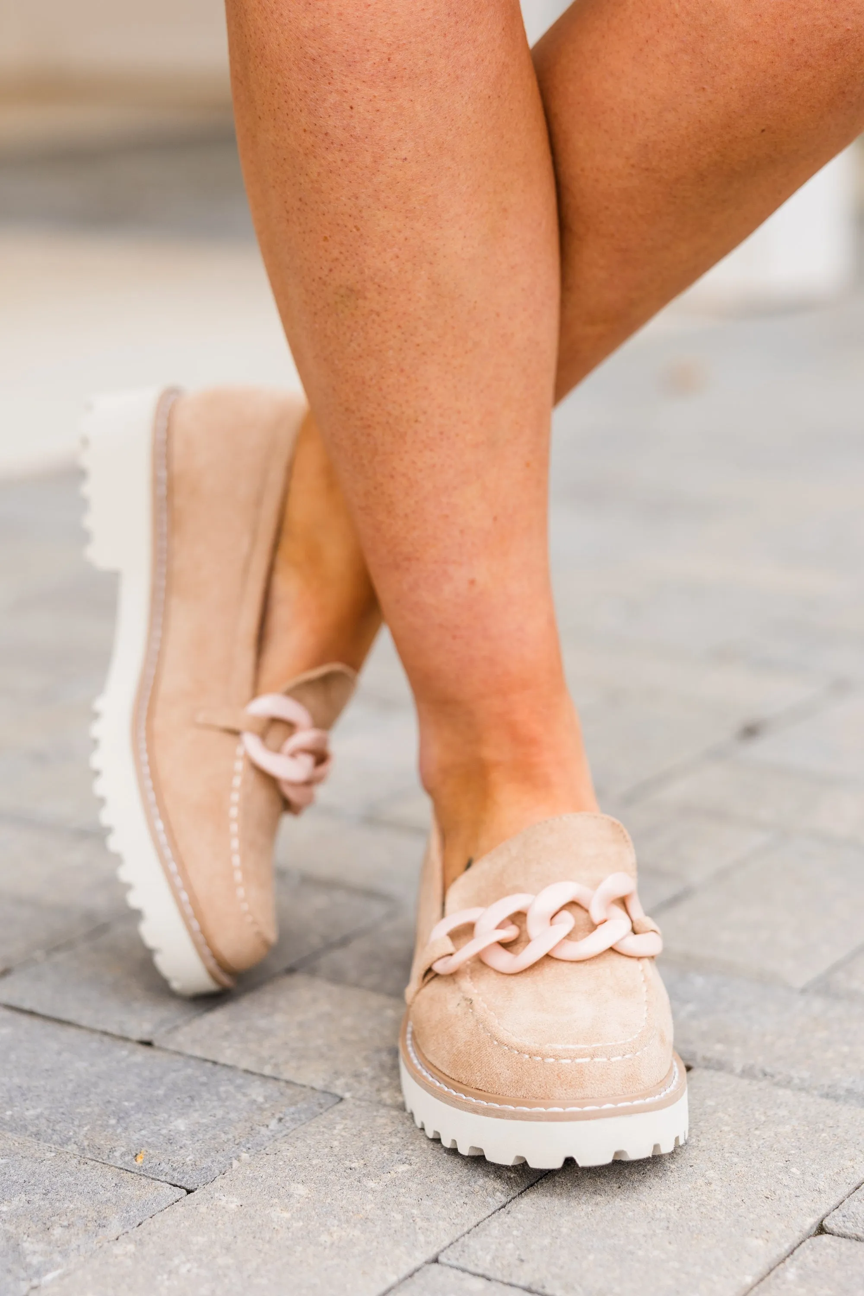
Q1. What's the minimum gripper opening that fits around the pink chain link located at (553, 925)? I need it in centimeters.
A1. 2.6 centimetres

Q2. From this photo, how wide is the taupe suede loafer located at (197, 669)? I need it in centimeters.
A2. 10.0 centimetres

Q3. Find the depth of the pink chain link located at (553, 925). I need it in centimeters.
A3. 91.2 centimetres

